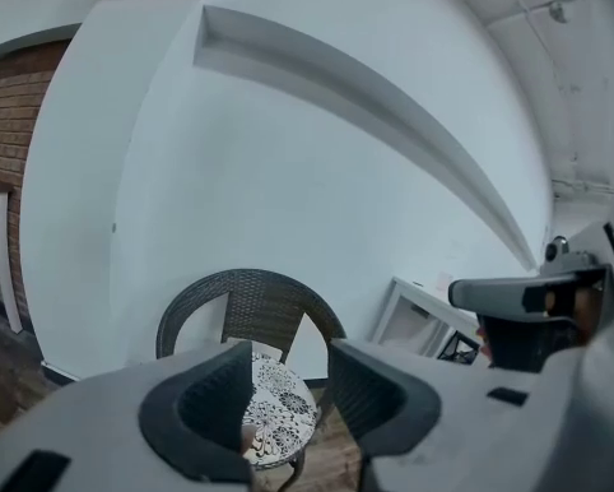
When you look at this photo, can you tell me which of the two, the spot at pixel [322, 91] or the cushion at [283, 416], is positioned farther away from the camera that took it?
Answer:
The spot at pixel [322, 91].
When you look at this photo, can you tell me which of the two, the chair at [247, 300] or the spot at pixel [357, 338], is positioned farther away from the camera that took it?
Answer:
The spot at pixel [357, 338].
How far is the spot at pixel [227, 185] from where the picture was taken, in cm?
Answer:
About 59.0 cm.
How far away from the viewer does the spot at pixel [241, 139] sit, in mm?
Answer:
About 572 mm.
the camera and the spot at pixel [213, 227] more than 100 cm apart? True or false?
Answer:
False.
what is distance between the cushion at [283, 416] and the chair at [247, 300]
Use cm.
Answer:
About 37.8 cm.
